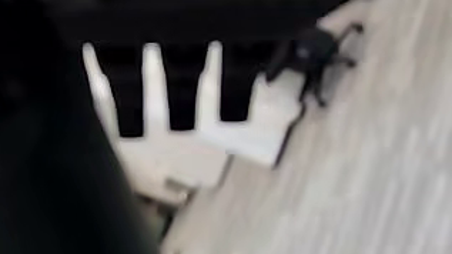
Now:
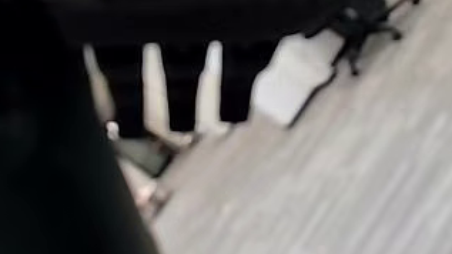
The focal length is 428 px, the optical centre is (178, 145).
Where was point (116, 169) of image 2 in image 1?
on the gripper
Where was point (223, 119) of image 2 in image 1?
on the gripper
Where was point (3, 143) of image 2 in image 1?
on the gripper
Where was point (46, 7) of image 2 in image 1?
on the gripper
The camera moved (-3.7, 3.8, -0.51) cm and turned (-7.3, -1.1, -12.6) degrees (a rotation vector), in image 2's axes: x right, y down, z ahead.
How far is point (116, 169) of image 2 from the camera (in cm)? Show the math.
Match in image 1: it moves with the camera, so can't triangulate
Estimated depth ≈ 7.6 cm
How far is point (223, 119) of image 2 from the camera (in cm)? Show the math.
Match in image 1: it moves with the camera, so can't triangulate
Estimated depth ≈ 16.3 cm
